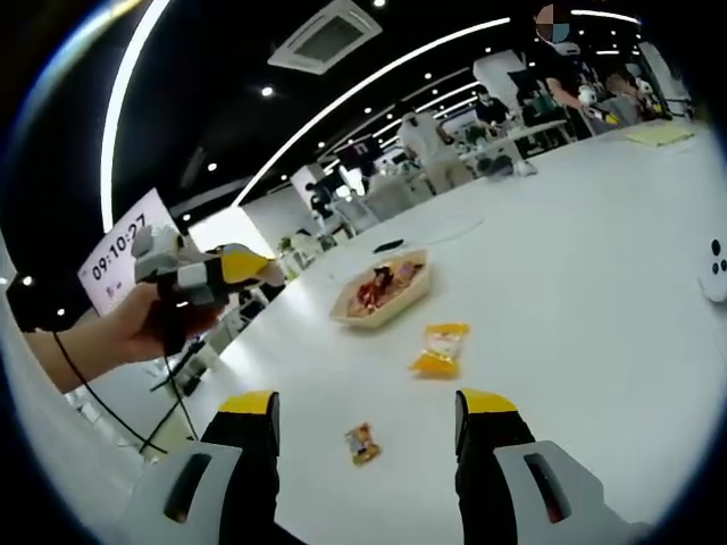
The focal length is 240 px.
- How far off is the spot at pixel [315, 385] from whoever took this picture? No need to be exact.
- 32 cm.
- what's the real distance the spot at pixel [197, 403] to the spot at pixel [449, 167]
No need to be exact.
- 258 cm.
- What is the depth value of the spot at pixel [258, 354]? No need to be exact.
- 57 cm.
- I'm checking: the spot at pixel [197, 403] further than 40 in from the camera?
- Nope.
